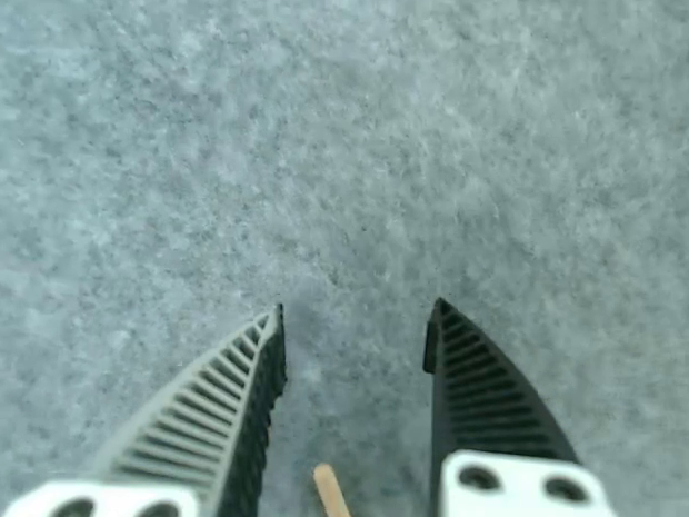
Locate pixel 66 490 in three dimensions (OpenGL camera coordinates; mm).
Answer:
(-39, -33, -71)

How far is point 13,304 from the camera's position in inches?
4.66

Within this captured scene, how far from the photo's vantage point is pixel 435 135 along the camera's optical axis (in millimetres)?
143

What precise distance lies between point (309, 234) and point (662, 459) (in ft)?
0.438

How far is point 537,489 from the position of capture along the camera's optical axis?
71mm

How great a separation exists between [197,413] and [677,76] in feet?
0.572

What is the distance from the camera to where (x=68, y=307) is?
12.1 cm

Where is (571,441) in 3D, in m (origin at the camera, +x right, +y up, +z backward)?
(0.068, -0.055, -0.152)

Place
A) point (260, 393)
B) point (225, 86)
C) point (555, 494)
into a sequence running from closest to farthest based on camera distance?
point (555, 494) → point (260, 393) → point (225, 86)

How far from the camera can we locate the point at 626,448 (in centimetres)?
15.6

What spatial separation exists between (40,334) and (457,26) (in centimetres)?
13.7

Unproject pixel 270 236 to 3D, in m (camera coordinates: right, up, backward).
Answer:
(-0.020, 0.006, -0.132)

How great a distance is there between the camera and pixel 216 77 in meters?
0.130

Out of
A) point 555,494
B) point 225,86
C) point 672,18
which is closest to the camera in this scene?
point 555,494

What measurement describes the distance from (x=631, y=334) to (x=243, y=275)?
0.394 ft

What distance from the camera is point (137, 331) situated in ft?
0.409

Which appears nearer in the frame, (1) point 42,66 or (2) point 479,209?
(1) point 42,66

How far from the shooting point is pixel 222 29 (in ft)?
0.428

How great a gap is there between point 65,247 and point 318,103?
0.241ft

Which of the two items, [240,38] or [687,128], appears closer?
[240,38]

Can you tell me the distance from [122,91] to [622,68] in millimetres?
146

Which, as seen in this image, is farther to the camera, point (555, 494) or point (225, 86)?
point (225, 86)

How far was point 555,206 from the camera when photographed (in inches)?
5.98
